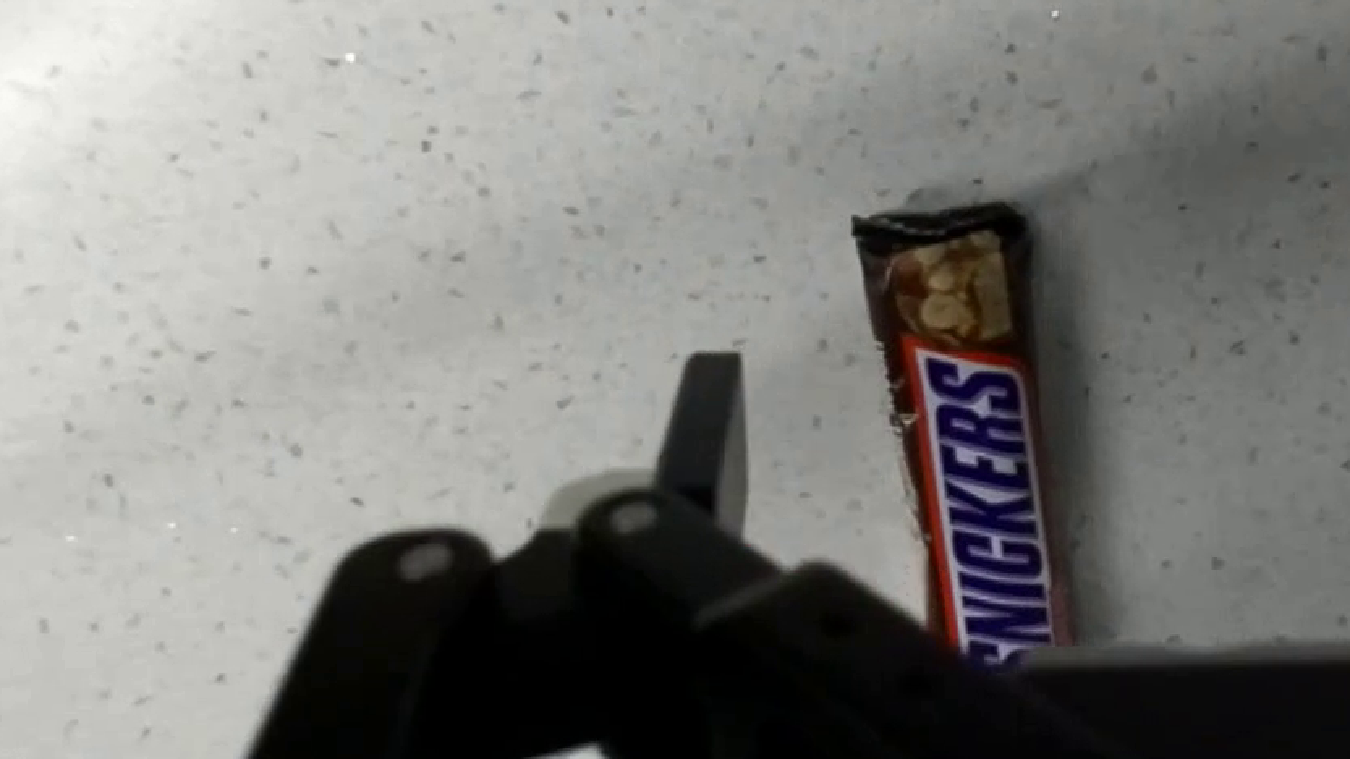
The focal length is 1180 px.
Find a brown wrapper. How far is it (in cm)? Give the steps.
Pixel: (939, 258)
Edge pixels: (903, 445), (1036, 419)
Size in pixels = √((1036 − 903)² + (445 − 419)²) = 136 px
Physical size ≈ 2.7 cm
Depth = focal length × physical size ÷ size in pixels = 1180 × 2.7 ÷ 136 = 23.4 cm
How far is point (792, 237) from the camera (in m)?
0.24
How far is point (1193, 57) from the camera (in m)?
0.24
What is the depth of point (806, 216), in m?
0.24
